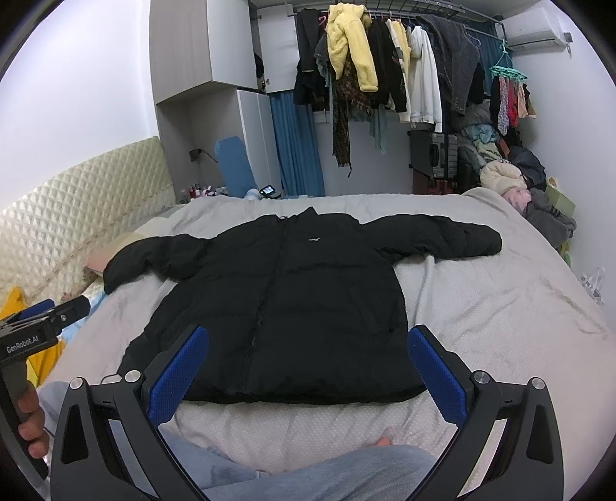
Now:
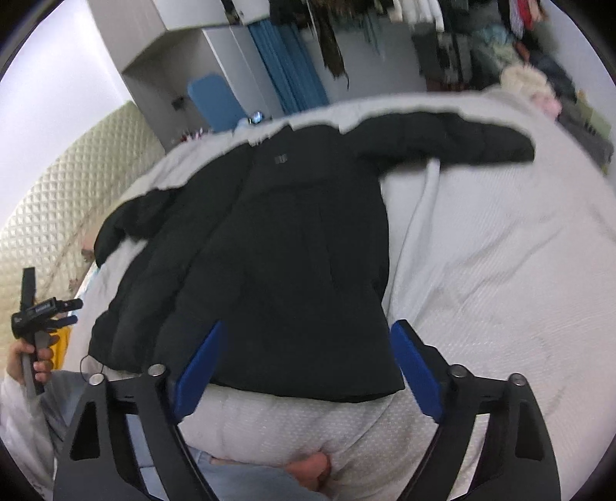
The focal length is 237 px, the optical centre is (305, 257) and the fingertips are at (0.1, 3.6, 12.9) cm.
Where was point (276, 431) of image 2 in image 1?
[345, 432]
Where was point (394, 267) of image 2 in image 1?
[412, 322]
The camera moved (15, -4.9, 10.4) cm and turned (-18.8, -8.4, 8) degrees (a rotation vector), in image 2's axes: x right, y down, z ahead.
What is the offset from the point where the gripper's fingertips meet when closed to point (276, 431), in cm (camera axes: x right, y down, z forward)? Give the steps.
Same point in image 1: (345, 432)
Lens distortion: too large to triangulate
Depth by eye ≈ 19.4 cm
Right of the camera ≈ -3.0 cm
Down from the camera ≈ 17.9 cm
Offset = (right, down, depth) - fingertips = (-3.0, 17.9, 19.4) - (0.1, 3.6, 12.9) = (-3.1, 14.3, 6.5) cm
Between the fingers? no
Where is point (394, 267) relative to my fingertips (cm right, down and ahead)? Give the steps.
Same point in image 1: (412, 322)
Lens distortion: too large to triangulate
Depth by eye ≈ 27.5 cm
Right of the camera ≈ 10.9 cm
Down from the camera ≈ 1.2 cm
Offset = (right, down, depth) - fingertips = (10.9, 1.2, 27.5) - (0.1, 3.6, 12.9) = (10.8, -2.4, 14.6) cm
Between the fingers? no
